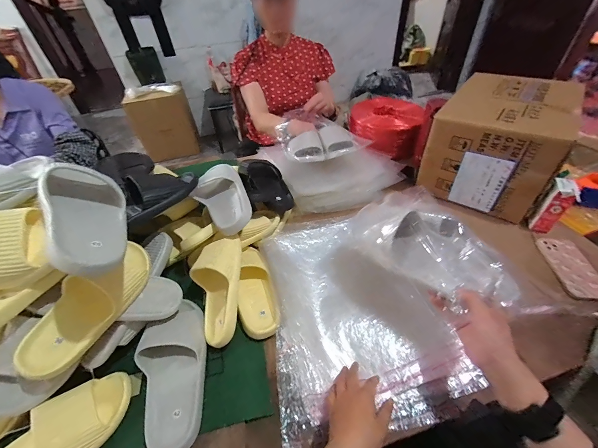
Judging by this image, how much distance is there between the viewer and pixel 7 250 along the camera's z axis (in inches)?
14.87

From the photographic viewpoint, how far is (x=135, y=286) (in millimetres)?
484

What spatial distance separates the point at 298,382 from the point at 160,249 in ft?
1.264

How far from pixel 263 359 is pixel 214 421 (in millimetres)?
121

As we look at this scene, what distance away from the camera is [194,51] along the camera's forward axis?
6.408ft

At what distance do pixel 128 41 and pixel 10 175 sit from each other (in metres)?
1.906

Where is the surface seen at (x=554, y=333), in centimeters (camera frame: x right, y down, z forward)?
(47.4, 20.3, 49.7)

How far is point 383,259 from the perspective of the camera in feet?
1.579

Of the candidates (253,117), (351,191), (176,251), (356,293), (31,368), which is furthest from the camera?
(253,117)

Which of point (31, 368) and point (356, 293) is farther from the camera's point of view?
point (356, 293)

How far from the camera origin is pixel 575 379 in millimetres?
470

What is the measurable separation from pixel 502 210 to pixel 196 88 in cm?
220.1

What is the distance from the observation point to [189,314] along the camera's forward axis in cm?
54.8

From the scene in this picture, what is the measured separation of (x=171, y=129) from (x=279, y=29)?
1.377 meters

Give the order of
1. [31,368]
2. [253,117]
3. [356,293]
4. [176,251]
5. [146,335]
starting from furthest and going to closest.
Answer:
[253,117], [176,251], [356,293], [146,335], [31,368]

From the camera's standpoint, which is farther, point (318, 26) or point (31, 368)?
point (318, 26)

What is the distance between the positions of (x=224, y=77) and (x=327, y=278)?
193.6 centimetres

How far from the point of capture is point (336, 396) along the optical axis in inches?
16.55

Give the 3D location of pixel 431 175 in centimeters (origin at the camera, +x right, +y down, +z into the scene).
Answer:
(37.3, -13.6, 75.7)

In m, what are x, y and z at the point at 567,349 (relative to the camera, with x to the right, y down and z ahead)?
(0.484, 0.227, 0.483)

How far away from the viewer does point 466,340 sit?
15.24 inches

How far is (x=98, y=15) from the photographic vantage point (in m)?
1.679
